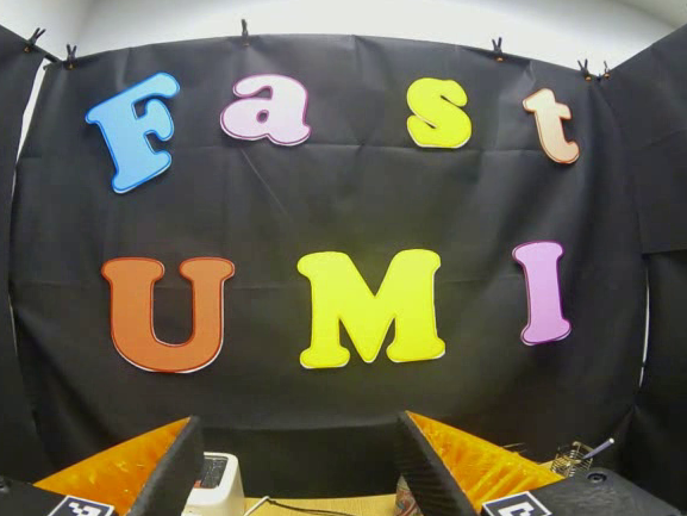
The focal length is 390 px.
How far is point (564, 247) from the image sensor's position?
89.7 centimetres

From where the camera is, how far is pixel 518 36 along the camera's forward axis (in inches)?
41.36

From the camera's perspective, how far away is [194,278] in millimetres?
738

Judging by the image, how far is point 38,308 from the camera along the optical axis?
0.671 metres

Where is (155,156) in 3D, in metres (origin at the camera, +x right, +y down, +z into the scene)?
(-0.417, -0.261, 0.752)

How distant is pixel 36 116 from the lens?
67.5cm

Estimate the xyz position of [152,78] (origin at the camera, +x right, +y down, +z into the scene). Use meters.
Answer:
(-0.453, -0.504, 0.749)

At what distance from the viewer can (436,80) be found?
2.874 ft

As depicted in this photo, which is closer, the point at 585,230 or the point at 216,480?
the point at 216,480

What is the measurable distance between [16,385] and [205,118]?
858mm

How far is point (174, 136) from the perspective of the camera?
76.0 centimetres

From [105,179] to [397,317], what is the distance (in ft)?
2.429

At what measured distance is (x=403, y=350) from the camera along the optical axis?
79.3cm

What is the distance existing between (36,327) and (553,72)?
1654mm

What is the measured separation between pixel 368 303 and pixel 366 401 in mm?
242

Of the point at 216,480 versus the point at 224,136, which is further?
the point at 224,136
